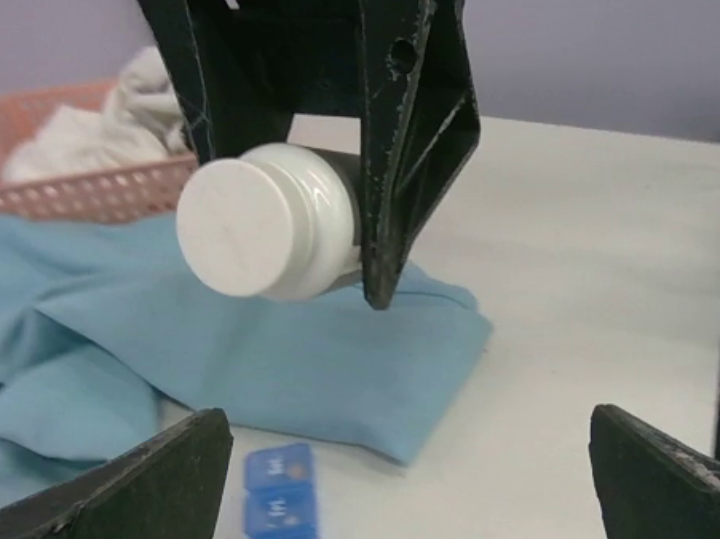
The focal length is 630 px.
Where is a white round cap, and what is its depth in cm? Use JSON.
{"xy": [241, 212], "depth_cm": 17.2}
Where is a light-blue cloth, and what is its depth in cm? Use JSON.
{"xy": [43, 332], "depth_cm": 39.9}
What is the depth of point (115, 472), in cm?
10.1
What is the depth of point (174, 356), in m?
0.404
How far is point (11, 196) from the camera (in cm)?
50.9
